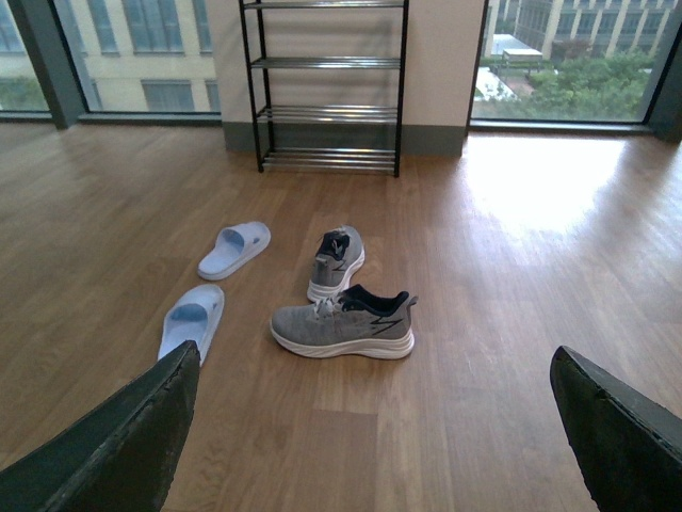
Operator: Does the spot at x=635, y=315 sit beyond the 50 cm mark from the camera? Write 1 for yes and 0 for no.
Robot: 1
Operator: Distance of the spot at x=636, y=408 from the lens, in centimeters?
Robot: 7.6 cm
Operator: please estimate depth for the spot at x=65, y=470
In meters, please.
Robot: 0.061 m
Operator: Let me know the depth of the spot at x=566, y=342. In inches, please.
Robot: 31.4 in
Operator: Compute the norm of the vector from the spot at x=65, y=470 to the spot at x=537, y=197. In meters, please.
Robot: 1.452 m
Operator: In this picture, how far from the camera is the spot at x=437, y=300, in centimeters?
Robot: 90.9 cm
